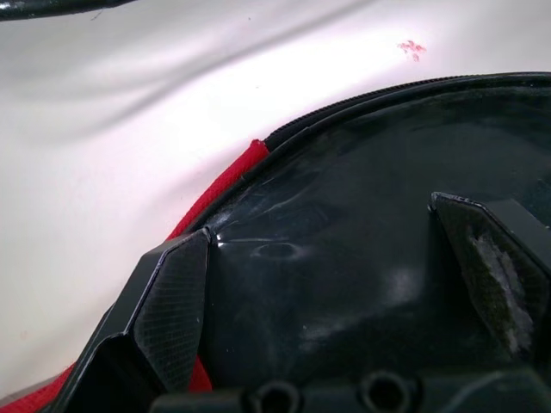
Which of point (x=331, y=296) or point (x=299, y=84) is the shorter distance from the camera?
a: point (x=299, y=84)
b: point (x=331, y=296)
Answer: b
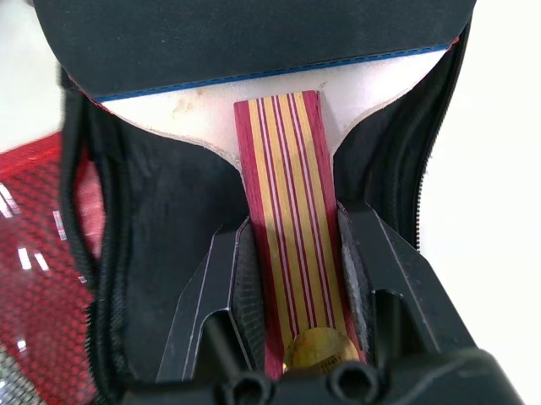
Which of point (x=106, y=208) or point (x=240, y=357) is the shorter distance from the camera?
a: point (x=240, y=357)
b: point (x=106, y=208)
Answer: a
